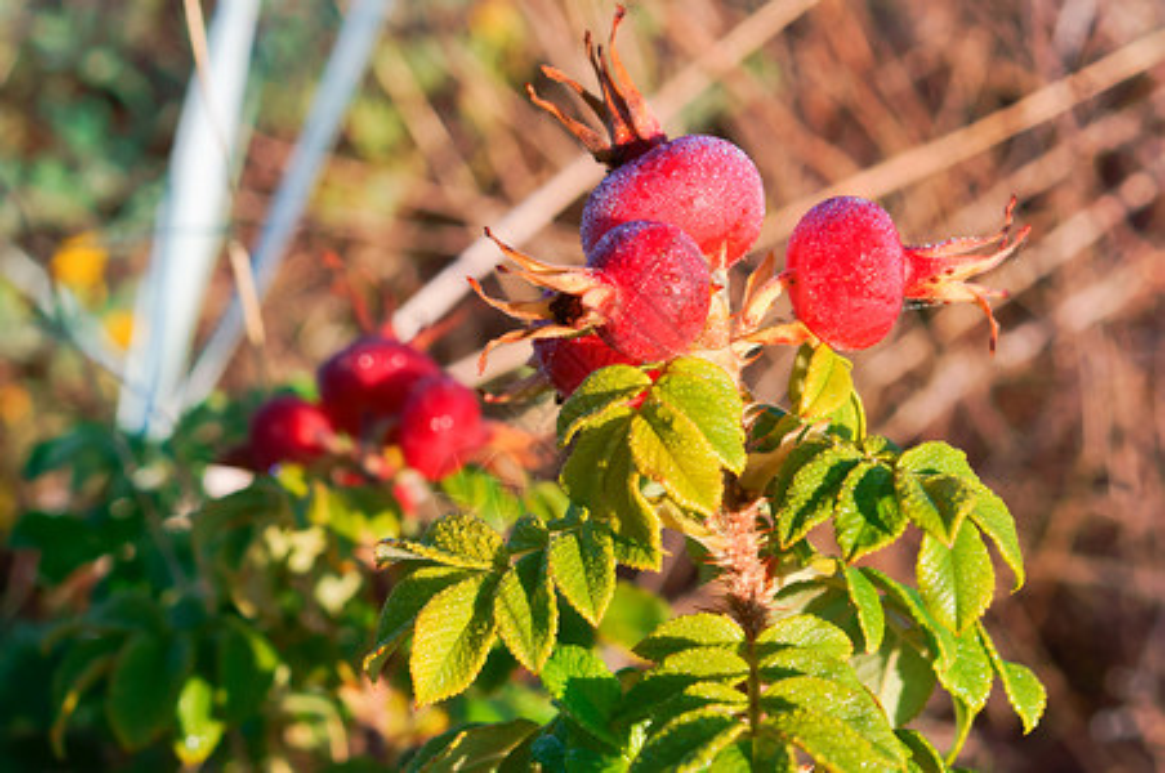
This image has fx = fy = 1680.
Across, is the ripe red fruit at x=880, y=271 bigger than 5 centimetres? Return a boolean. false
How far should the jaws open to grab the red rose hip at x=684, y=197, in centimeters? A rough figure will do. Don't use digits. three centimetres
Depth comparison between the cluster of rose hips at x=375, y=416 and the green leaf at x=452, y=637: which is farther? the cluster of rose hips
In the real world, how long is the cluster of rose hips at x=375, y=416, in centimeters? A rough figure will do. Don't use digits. five centimetres
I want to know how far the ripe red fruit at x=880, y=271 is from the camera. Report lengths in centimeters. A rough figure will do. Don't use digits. twenty-seven centimetres
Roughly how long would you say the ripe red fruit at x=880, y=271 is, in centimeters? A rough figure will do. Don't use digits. four centimetres
